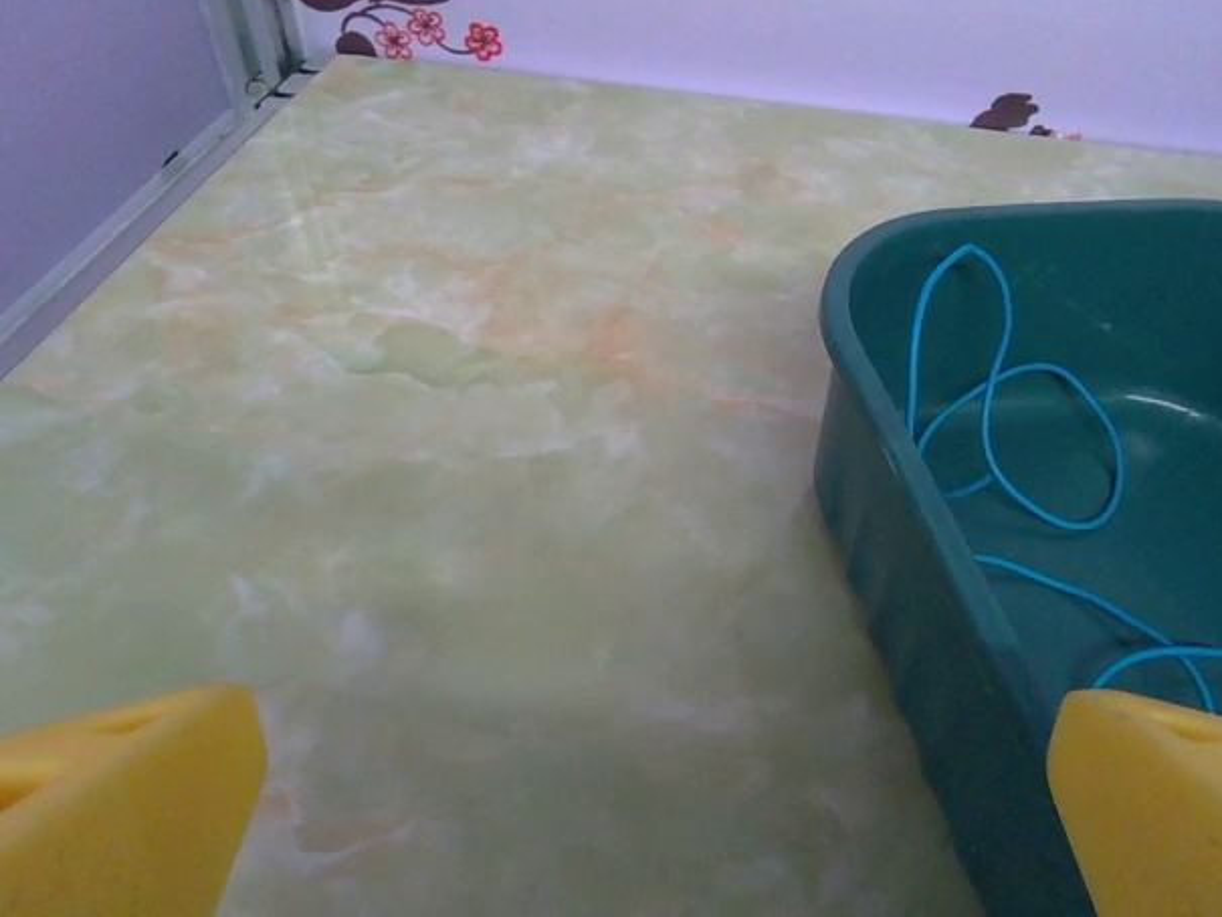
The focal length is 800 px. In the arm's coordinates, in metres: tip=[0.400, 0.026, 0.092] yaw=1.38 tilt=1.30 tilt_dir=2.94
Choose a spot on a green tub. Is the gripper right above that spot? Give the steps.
Green tub: at (1160, 299)
Where the gripper would land: (627, 880)
Offset right in the picture ≈ 0.144 m
Offset up in the picture ≈ 0.141 m
Picture right, in the arm's axes = (cos(yaw), sin(yaw)) = (cos(1.38), sin(1.38)) = (0.190, 0.982)
Picture up, in the arm's axes = (-sin(yaw), cos(yaw)) = (-0.982, 0.190)
Move = offset right * picture right + offset up * picture up = 0.144 * (0.190, 0.982) + 0.141 * (-0.982, 0.190) = (-0.111, 0.168) m
New position = tip + move = (0.400, 0.026) + (-0.111, 0.168) = (0.289, 0.194) m
Length of the move = sqrt((-0.111)^2 + 0.168^2) = 0.201 m
Lined up (within 0.02 m)? 0.201 >= 0.02, so no
